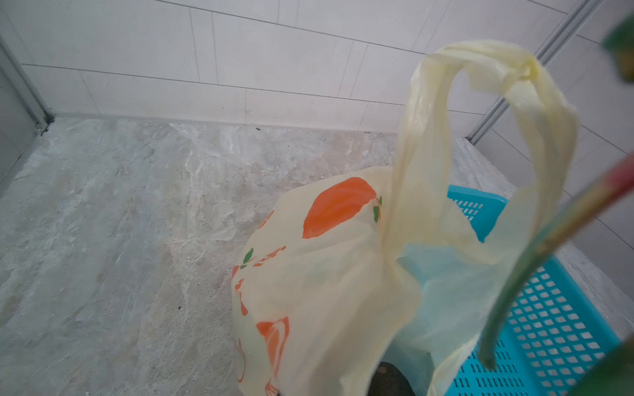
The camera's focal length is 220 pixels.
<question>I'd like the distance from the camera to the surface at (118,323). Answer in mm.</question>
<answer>approximately 246 mm</answer>
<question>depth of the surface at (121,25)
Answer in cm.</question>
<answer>approximately 40 cm</answer>
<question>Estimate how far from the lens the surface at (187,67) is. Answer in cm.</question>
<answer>approximately 46 cm</answer>
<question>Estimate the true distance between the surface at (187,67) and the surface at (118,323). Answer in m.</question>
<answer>approximately 0.45 m</answer>
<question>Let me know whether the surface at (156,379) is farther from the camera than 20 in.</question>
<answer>no</answer>
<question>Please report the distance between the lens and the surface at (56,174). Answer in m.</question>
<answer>approximately 0.33 m</answer>
